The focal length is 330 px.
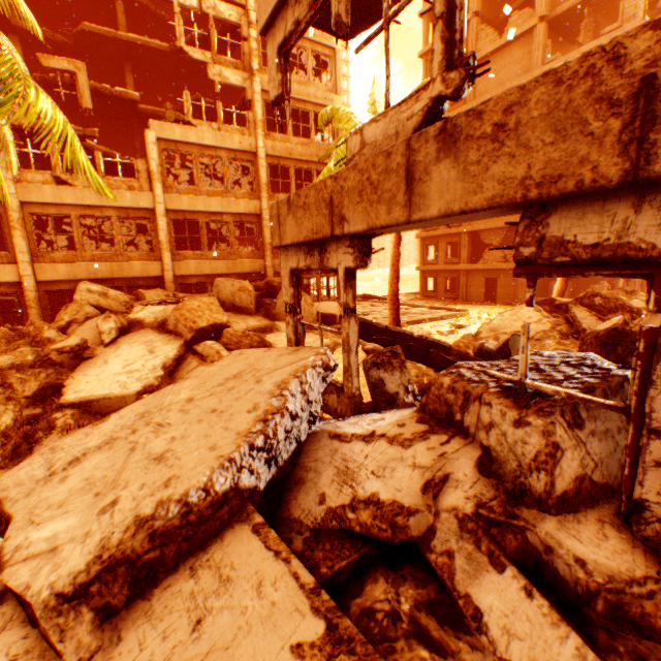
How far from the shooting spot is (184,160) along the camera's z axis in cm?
2745

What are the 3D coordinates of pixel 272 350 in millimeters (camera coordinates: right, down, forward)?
(-703, 243, 3982)

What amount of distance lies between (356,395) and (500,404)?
208cm

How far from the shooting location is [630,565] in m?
1.69

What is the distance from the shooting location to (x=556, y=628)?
1653 millimetres

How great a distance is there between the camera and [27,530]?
2277mm

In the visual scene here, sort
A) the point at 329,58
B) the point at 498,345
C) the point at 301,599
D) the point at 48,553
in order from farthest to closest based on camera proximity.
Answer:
the point at 329,58 → the point at 498,345 → the point at 48,553 → the point at 301,599

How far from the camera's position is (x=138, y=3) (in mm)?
18875

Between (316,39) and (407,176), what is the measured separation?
20.7 meters

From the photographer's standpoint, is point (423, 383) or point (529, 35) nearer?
point (423, 383)

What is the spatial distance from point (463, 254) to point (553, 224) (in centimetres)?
2866

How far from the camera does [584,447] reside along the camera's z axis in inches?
83.5

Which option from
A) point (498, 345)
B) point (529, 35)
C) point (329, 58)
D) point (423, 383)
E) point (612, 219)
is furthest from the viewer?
point (529, 35)

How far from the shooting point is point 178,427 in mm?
2969

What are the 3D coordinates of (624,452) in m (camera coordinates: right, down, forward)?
(1.68, 0.70, 1.89)

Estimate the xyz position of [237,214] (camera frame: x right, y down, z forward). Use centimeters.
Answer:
(-479, -595, 1692)

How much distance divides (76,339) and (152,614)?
978 cm

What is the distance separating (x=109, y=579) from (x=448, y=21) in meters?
4.28

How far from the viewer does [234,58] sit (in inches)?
945

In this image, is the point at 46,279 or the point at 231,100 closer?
the point at 46,279

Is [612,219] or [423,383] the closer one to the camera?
[612,219]

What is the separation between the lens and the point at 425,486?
244cm

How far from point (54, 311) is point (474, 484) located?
24.5 m
